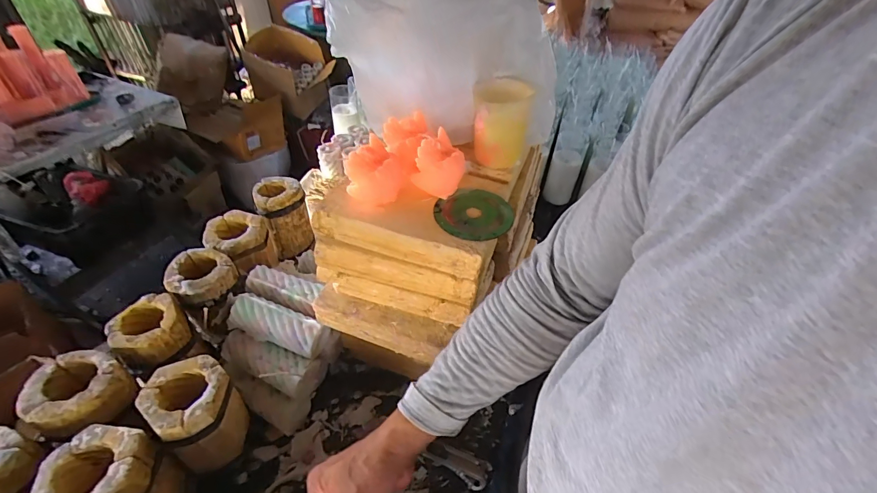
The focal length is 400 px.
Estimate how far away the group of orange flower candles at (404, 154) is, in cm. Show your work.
Edge pixels: (343, 161), (465, 161)
Physical size ~ 15.0 cm
Apparent size = 465 - 343 = 122 px
Depth = focal length * physical size / apparent size = 400 * 15.0 / 122 = 49.2 cm
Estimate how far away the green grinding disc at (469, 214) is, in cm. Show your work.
Edge pixels: (433, 214), (514, 214)
Physical size ~ 9.7 cm
Apparent size = 514 - 433 = 81 px
Depth = focal length * physical size / apparent size = 400 * 9.7 / 81 = 47.9 cm
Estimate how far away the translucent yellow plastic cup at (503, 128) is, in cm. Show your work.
Edge pixels: (503, 77), (503, 169)
Physical size ~ 12.1 cm
Apparent size = 169 - 77 = 92 px
Depth = focal length * physical size / apparent size = 400 * 12.1 / 92 = 52.6 cm
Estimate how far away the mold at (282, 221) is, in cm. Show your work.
Edge pixels: (265, 177), (303, 252)
Physical size ~ 16.4 cm
Apparent size = sqrt((303 - 265)**2 + (252 - 177)**2) = 84 px
Depth = focal length * physical size / apparent size = 400 * 16.4 / 84 = 78.1 cm
